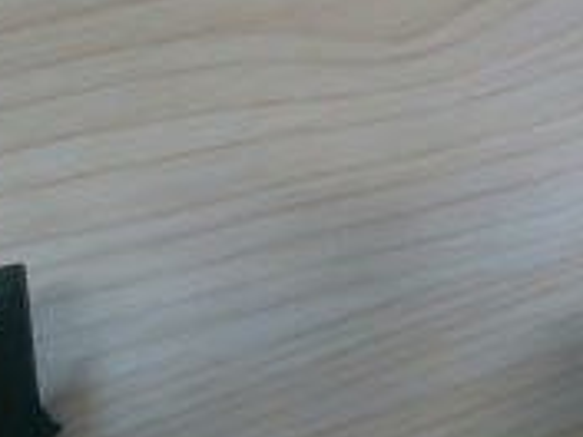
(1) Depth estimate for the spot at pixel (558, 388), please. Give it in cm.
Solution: 10.2 cm
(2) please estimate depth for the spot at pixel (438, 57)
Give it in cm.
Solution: 13.4 cm
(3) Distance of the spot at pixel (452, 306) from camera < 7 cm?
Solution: Nope
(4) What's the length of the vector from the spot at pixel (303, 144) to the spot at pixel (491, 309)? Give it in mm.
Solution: 42 mm
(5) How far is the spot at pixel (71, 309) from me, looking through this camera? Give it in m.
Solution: 0.108 m
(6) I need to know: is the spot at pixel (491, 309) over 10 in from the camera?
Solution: Nope
